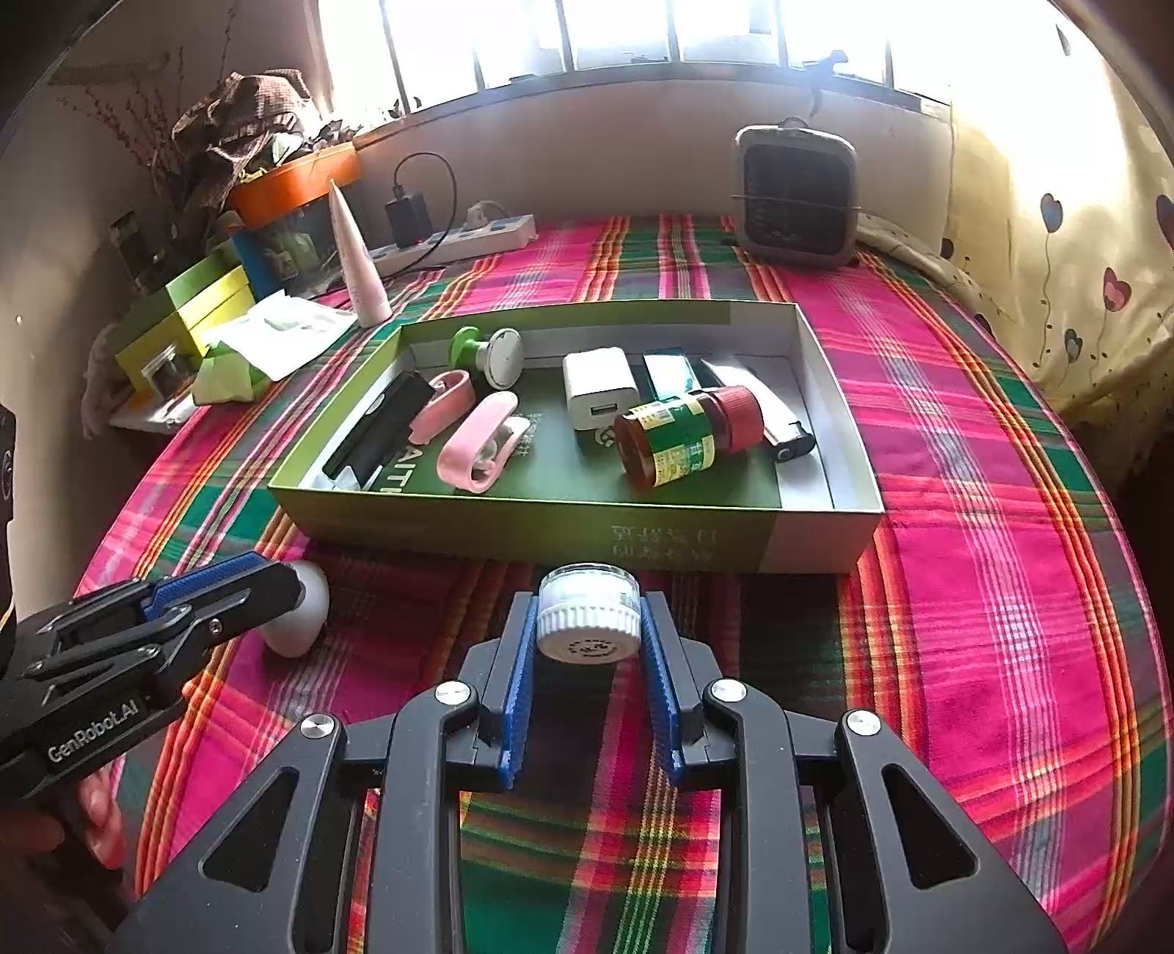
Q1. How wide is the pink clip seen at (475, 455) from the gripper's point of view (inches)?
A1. About 1.0 inches

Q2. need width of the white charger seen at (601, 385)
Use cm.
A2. About 3.1 centimeters

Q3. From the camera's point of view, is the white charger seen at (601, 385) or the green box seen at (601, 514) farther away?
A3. The white charger

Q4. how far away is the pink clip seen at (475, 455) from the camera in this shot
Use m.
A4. About 0.179 meters

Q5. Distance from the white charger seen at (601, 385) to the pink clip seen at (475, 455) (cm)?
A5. About 6.5 centimeters

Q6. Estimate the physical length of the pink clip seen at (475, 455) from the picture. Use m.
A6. About 0.047 meters

